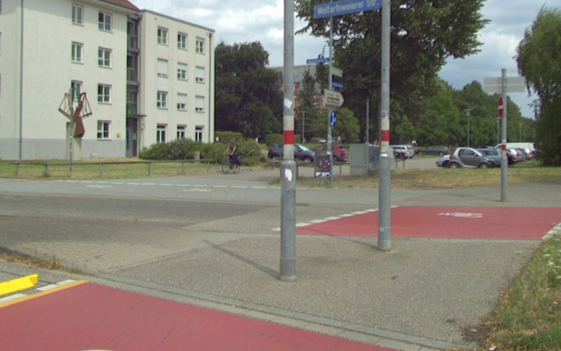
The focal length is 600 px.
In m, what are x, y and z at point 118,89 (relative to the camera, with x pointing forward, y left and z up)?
(45.49, 12.73, 6.49)

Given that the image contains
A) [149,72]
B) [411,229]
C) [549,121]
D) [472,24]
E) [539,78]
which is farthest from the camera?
[149,72]

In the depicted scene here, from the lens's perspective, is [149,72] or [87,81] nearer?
[87,81]

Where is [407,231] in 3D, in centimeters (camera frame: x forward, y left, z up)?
(1056, -214, -91)

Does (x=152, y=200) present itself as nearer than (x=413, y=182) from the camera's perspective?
Yes

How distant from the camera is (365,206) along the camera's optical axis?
15.6 metres

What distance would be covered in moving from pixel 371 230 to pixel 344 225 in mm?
981

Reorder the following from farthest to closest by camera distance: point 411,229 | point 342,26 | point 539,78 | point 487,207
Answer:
point 539,78 → point 342,26 → point 487,207 → point 411,229

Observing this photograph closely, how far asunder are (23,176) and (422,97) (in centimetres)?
1659

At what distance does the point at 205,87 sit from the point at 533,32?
95.4 ft

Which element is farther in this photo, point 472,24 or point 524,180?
point 524,180

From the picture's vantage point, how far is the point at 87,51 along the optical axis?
1666 inches

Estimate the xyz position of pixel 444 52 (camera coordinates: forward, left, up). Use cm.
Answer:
(2294, -618, 456)

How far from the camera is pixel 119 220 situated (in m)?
11.1

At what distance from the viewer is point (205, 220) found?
1151 cm

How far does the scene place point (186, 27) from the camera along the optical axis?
53298mm

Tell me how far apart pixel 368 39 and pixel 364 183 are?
5266 millimetres

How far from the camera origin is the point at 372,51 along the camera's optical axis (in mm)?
22116

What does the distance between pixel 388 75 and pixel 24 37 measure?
2539 centimetres

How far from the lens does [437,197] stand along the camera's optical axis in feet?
58.6

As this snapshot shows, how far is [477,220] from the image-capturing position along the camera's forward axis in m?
12.2

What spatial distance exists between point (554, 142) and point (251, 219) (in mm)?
36976

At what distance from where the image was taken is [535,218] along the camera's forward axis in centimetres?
1295
